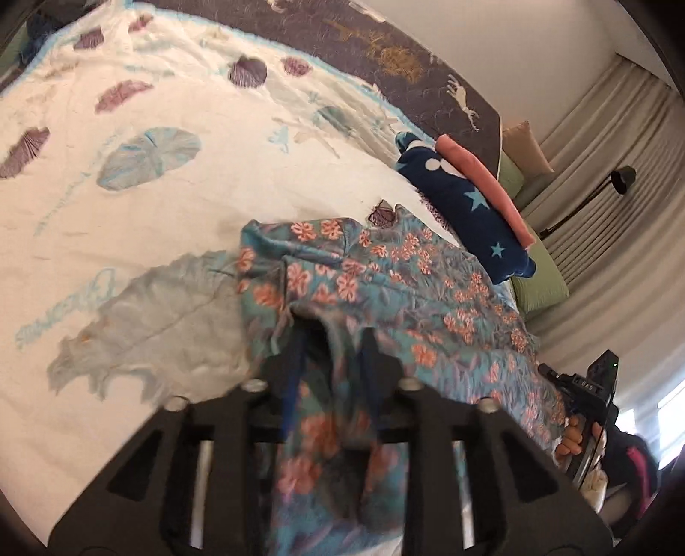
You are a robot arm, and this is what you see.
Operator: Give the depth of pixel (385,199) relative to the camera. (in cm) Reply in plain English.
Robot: Pixel (385,199) has a depth from the camera of 32.4 cm.
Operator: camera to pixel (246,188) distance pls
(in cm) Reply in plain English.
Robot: The z-distance from the camera to pixel (246,188) is 19.7 cm.
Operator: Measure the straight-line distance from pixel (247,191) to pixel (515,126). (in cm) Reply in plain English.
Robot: distance from pixel (247,191) to pixel (515,126) is roughly 150.9 cm
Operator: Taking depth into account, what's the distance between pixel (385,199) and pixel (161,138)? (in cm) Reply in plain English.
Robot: The 3D distance between pixel (385,199) and pixel (161,138) comes to 27.3 cm.
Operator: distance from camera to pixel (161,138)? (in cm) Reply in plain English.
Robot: Pixel (161,138) has a depth from the camera of 19.9 cm.
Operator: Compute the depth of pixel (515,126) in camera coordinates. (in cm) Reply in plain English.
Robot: From the viewpoint of this photo, pixel (515,126) is 100.1 cm away.
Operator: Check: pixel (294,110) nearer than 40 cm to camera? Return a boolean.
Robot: False
